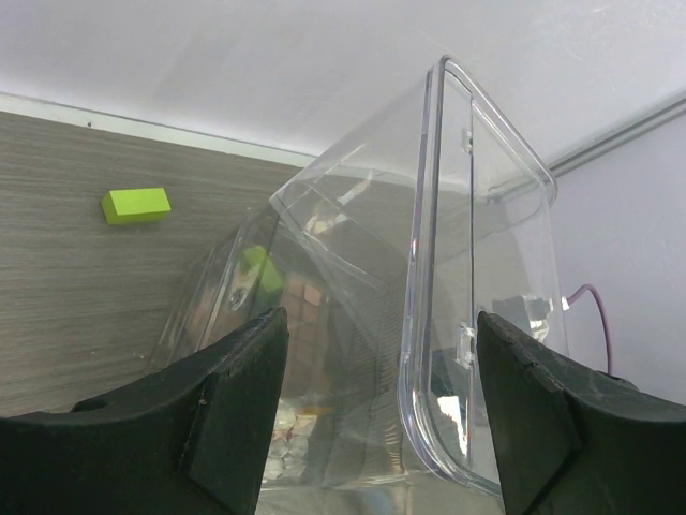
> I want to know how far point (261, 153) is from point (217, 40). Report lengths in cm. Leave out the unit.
18.0
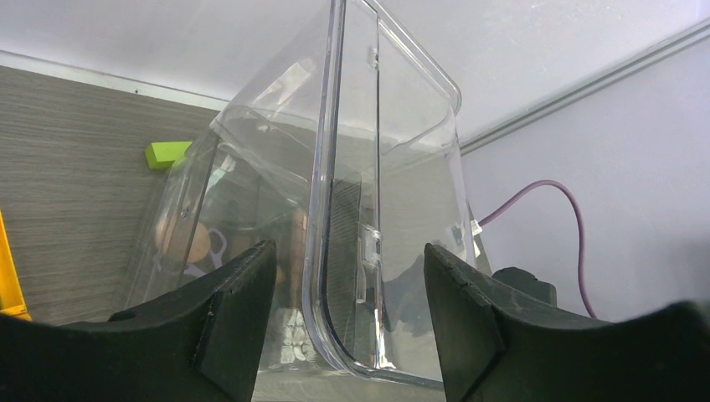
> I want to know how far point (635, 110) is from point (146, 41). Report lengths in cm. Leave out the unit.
96.1
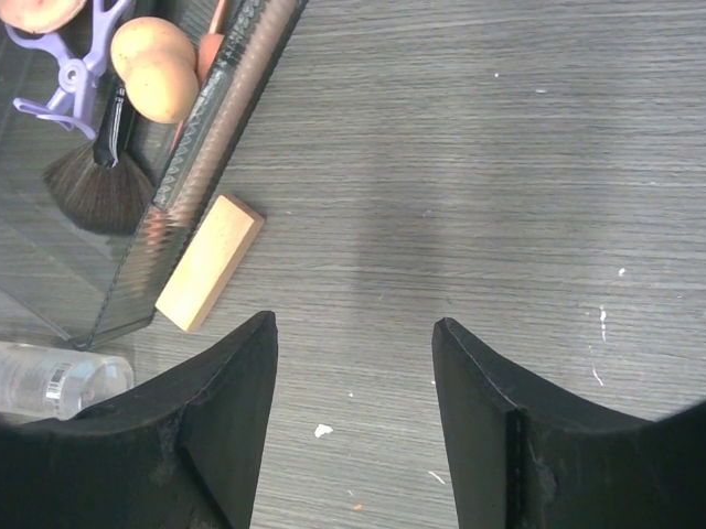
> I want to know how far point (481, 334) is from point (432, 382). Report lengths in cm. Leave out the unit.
3.5
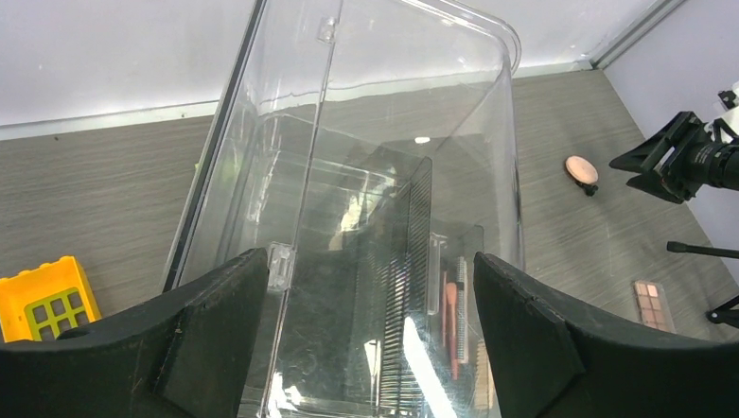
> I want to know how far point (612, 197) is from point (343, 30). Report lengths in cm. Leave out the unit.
66.3
